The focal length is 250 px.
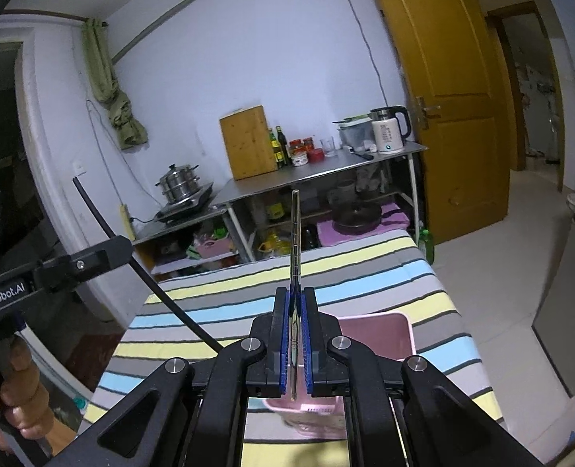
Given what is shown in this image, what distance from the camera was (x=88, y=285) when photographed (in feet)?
3.728

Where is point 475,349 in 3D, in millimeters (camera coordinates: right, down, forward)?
(271, 169, 246)

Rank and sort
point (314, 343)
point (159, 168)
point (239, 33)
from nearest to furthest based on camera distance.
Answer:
point (314, 343) < point (239, 33) < point (159, 168)

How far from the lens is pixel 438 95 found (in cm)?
102.6

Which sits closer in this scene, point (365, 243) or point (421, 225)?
point (365, 243)

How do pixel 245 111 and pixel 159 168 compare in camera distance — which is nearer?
pixel 245 111

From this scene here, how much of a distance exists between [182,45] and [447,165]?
6.334 feet

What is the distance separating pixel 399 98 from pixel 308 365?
179.1 centimetres

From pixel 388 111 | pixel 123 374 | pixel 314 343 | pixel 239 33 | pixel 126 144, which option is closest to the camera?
pixel 314 343

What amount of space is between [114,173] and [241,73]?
1067 millimetres

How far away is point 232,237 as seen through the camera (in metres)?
1.356

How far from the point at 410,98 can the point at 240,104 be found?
1.061 m

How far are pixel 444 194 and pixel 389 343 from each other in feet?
4.690

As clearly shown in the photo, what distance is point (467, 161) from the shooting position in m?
1.197

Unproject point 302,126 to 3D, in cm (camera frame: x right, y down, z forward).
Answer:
(9.5, -69.6, 149.3)

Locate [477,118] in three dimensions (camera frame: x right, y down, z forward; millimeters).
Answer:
(1188, -726, 1060)

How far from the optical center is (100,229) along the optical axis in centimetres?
111.8

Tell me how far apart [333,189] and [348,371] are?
155.7 cm

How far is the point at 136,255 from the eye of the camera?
138.3 cm

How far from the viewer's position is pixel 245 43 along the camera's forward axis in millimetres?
1237

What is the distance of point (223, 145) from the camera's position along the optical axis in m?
1.564

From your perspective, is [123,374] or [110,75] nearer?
[123,374]

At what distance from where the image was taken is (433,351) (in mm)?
278
